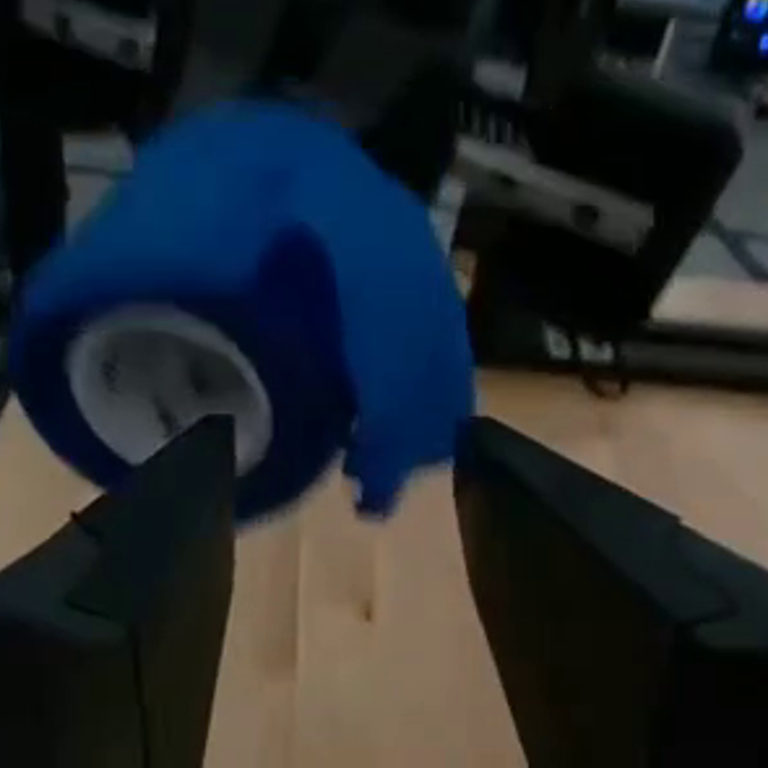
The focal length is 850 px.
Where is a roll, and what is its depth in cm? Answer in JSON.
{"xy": [243, 298], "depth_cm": 10.4}
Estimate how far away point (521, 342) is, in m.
0.660
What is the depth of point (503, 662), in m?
0.088
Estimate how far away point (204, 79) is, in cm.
17.8
